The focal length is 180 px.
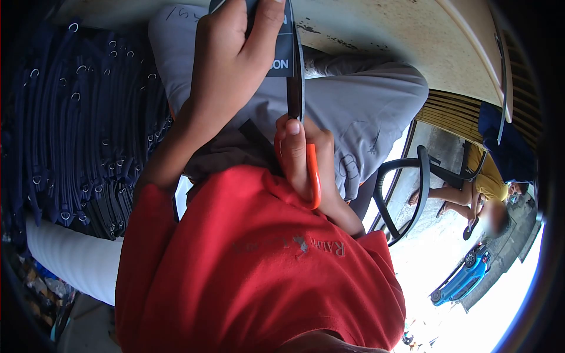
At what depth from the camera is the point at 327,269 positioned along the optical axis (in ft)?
0.623

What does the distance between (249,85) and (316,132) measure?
0.304 feet

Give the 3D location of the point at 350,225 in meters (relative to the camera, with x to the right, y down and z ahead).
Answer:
(0.141, 0.084, 0.295)

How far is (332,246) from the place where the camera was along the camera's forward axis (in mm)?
228

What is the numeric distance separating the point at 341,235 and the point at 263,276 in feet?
0.462

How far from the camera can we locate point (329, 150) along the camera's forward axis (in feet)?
0.628

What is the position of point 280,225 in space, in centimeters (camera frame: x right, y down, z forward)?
(1.2, 6.3, 23.6)

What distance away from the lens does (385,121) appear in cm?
29.6

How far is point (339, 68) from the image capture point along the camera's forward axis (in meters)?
0.499

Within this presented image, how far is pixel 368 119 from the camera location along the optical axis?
0.986 feet

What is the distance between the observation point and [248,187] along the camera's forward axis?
24.1 centimetres

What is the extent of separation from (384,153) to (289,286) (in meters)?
0.311

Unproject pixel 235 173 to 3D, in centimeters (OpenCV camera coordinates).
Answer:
(-4.6, -0.6, 22.3)

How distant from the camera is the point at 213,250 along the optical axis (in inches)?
6.39

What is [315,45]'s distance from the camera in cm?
50.6
